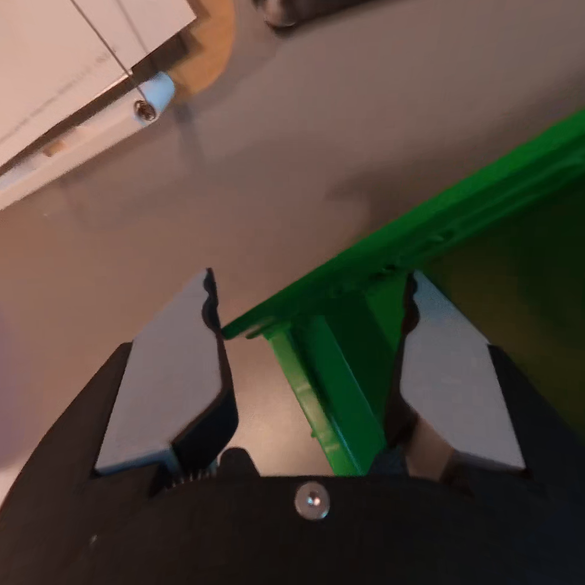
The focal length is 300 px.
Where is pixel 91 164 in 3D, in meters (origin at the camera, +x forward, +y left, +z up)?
(0.284, 0.179, 0.116)

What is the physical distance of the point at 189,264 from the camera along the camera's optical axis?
0.818 ft

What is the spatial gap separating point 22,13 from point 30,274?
251mm

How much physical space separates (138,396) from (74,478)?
0.062ft

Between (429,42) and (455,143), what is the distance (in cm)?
6.1

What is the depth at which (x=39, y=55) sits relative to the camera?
0.576ft

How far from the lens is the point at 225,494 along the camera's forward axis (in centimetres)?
5.1

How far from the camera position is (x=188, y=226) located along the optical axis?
24.6cm

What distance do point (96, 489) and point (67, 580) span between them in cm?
1.5

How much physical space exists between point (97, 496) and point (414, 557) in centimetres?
5.4

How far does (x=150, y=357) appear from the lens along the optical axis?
3.36 inches

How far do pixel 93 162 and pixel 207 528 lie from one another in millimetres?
325

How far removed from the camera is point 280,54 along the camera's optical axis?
8.09 inches

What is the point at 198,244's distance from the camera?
0.802 ft

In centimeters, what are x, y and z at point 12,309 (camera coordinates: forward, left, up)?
(35.0, 30.5, -1.9)

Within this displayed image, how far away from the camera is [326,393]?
0.165m

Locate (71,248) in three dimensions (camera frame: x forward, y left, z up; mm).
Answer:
(304, 211, 43)

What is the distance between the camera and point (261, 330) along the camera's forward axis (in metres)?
0.143
